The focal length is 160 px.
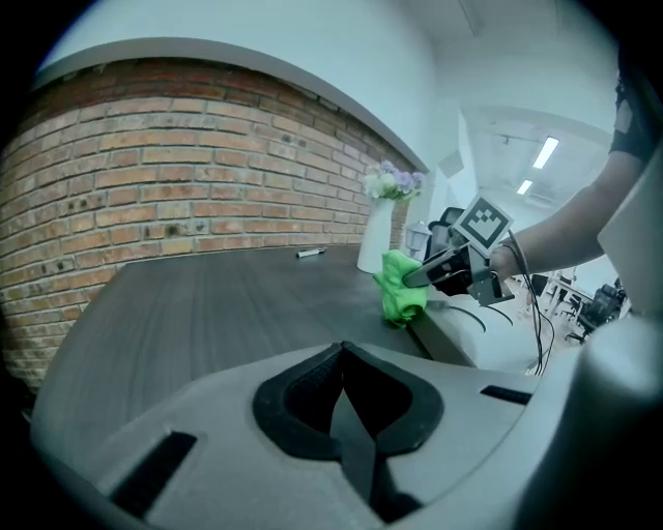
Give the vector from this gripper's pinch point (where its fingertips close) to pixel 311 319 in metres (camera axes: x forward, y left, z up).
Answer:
(0.144, 0.050, -0.037)

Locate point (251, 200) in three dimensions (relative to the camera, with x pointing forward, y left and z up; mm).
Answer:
(509, 312, 241)

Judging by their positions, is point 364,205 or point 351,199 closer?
point 351,199

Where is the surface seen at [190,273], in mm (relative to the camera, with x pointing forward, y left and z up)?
(312, 370, -20)

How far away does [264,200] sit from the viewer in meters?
0.54

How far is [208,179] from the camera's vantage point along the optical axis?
0.39 meters

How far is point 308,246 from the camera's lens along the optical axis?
0.72 m

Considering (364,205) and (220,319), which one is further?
(364,205)

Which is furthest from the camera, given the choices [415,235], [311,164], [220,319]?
[311,164]

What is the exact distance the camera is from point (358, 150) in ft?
2.43

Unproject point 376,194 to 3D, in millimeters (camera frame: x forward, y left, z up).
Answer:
(409, -113, 202)

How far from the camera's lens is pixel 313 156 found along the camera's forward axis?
60.0cm

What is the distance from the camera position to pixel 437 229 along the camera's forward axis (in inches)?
45.23

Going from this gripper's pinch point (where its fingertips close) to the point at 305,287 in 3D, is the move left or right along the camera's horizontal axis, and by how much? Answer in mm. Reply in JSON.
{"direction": "left", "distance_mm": 80}

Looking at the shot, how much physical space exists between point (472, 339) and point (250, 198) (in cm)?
69.9

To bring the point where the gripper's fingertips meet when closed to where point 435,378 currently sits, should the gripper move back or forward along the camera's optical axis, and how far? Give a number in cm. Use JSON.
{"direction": "back", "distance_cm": 5.7}

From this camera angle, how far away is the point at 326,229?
0.78 m

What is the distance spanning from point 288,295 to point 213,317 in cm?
14.4

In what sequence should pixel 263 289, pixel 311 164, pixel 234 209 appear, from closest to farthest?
pixel 263 289 → pixel 234 209 → pixel 311 164

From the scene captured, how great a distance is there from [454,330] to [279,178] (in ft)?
2.26

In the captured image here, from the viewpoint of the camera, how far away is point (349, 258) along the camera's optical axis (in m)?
0.63

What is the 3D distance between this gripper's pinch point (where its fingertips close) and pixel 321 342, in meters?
0.12

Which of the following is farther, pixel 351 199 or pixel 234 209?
pixel 351 199

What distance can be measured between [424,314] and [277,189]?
2.051 feet

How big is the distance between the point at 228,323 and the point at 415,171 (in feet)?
5.20

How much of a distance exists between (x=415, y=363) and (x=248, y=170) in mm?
659

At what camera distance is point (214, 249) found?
0.48 meters
